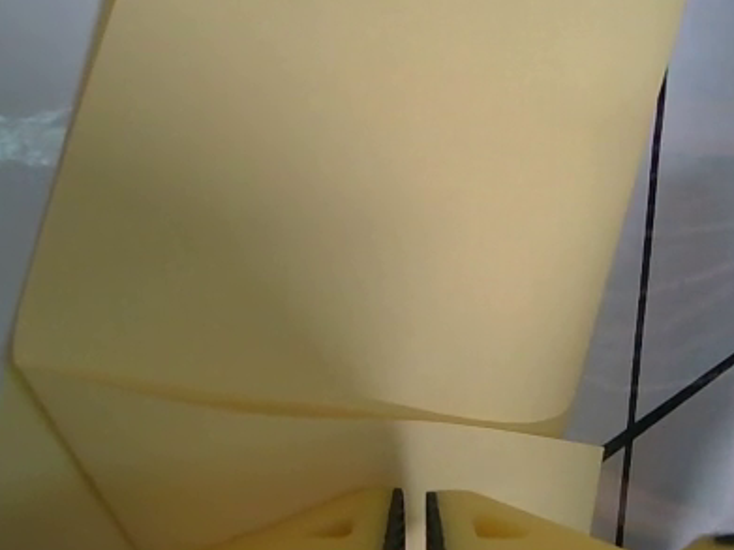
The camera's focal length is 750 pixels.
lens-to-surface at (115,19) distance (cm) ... 6.4
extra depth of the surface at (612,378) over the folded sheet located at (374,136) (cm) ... 6.3
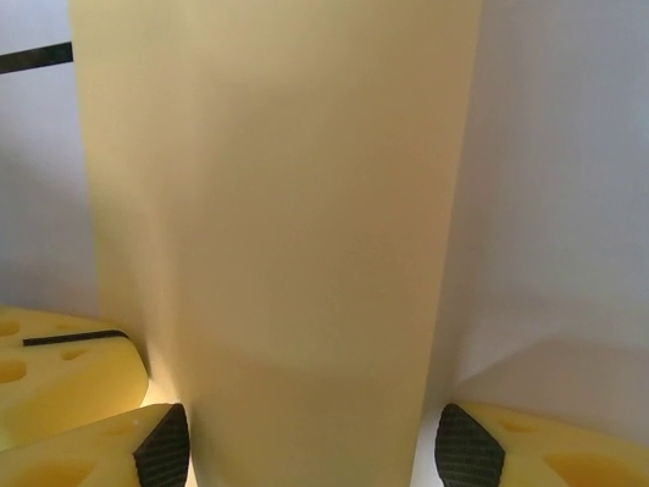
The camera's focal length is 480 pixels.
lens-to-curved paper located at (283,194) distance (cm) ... 8.4
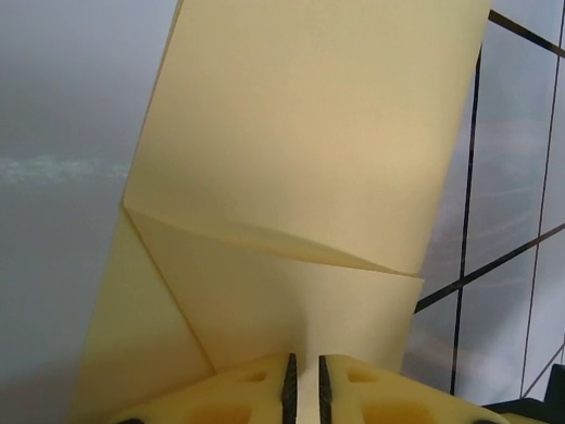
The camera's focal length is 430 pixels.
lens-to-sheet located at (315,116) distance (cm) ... 9.6
